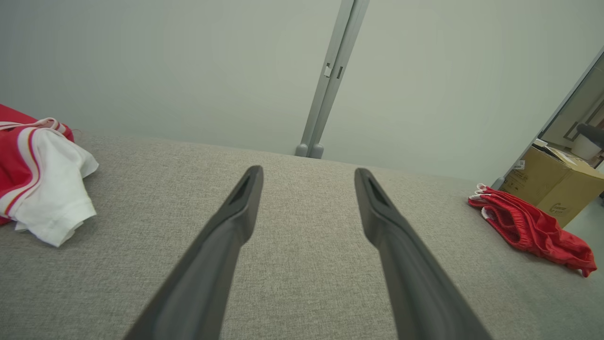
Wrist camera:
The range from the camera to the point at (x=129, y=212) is 21.7cm.
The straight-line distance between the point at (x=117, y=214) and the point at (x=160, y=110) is 47.1cm.
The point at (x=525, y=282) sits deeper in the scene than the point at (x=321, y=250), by 4.7cm.
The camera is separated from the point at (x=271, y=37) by 56.0cm.
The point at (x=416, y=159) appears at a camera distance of 89.1cm.
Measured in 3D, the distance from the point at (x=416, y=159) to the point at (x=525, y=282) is 64.6cm.
